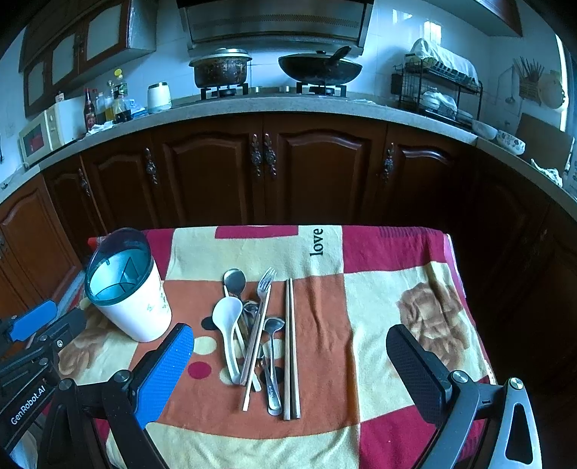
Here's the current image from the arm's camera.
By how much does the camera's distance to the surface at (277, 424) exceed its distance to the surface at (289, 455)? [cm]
Along the optical axis, the surface at (277, 424) is offset behind the surface at (289, 455) by 3.4 centimetres.
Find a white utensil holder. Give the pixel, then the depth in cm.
(135, 297), 24.0 centimetres
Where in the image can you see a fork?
(263, 295)
